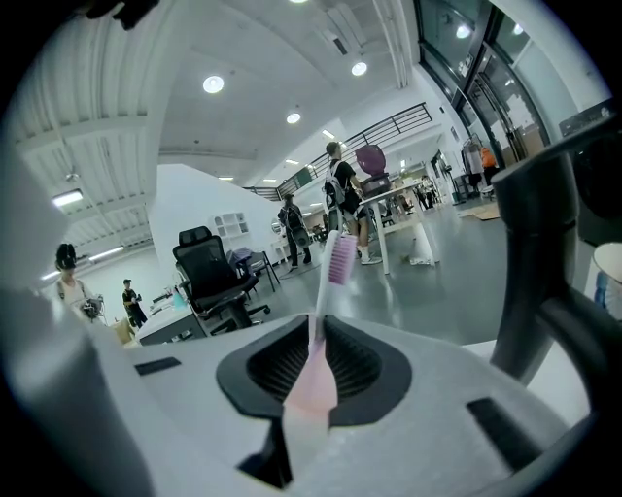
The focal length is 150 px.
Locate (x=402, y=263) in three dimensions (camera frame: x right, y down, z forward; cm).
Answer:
(95.2, 21.9, 140.5)

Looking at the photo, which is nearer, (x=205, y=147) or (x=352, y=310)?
(x=352, y=310)

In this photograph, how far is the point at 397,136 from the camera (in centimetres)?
389.0

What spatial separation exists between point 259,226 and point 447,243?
4.551 metres

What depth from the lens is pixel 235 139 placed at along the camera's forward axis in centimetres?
515.4

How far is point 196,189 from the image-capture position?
9.892ft

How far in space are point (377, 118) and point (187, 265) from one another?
6.782 meters

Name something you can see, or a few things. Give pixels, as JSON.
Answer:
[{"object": "pink toothbrush", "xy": [328, 282]}]

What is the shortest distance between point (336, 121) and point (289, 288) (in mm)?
7247

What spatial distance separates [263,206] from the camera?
498.7 centimetres

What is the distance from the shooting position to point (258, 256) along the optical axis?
82.59 inches

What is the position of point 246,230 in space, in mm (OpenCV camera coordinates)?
(-1919, -360, 3954)

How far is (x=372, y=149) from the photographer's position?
113.6cm

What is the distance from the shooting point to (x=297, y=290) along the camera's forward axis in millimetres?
1833

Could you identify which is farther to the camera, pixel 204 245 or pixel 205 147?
pixel 205 147

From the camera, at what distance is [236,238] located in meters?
3.616

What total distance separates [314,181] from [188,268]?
5971 mm

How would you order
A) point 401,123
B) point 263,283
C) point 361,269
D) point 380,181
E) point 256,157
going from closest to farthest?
point 380,181, point 361,269, point 263,283, point 401,123, point 256,157
